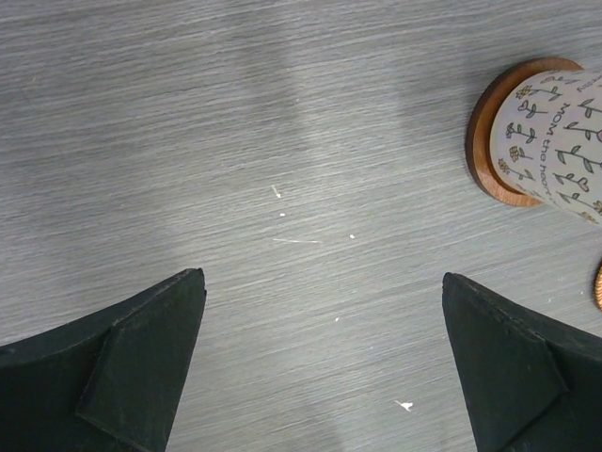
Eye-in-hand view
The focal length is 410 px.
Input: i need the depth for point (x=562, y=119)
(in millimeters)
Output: 217 mm or so.
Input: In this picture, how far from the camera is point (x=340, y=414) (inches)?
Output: It's about 14.6 in away.
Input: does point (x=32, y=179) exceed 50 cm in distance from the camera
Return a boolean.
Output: False
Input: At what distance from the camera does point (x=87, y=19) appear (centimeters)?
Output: Its depth is about 23.6 cm.
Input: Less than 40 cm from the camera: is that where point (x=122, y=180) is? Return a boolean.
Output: True
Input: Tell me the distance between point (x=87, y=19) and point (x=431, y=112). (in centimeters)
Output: Best guess: 22.0 cm.
